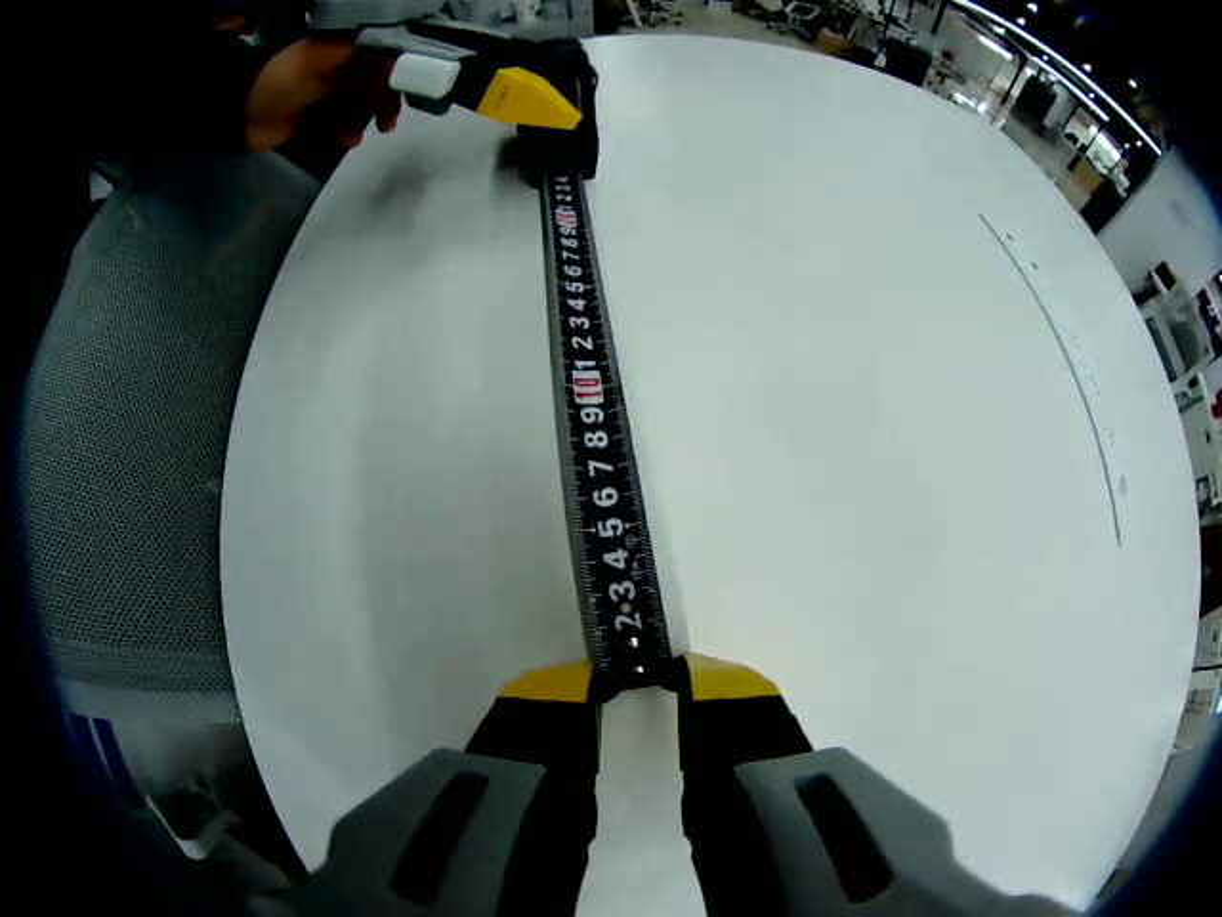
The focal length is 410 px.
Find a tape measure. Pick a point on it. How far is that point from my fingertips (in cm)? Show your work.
Where the fingertips would meet: at (638, 655), depth ≈ 12.5 cm
Tape measure: at (604, 505), depth ≈ 12.6 cm
Ahead = object depth - fingertip depth = 12.6 - 12.5 = 0.1 cm
Right of the fingertips ≈ -1.1 cm
Down from the fingertips ≈ -5.1 cm
Total distance = √(ahead² + right² + down²) = √(0.1² + (-1.1)² + (-5.1)²) = 5.2 cm
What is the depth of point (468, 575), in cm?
13.7
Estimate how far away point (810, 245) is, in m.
0.176
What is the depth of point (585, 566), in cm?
11.9
